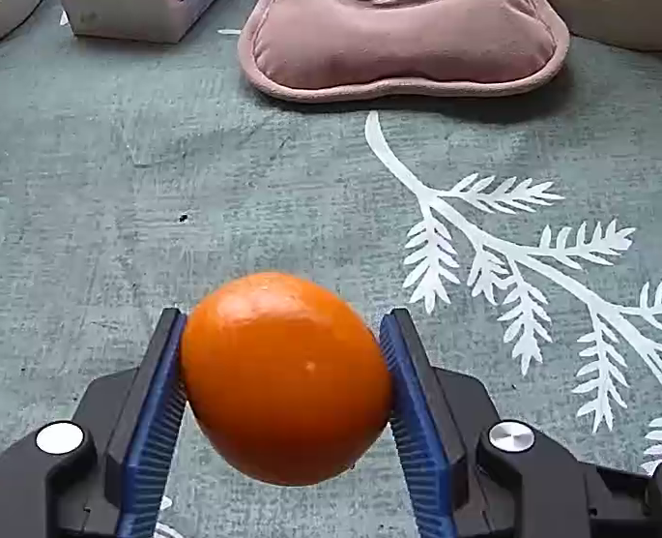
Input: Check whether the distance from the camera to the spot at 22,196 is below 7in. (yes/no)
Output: No
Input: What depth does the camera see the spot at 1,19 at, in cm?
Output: The spot at 1,19 sits about 36.7cm away.
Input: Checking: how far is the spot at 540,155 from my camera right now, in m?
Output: 0.250m, roughly.
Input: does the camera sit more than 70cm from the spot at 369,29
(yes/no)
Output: No
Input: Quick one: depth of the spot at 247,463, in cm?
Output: 10.6cm or so.
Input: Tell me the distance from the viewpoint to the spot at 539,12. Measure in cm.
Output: Its depth is about 28.4cm.
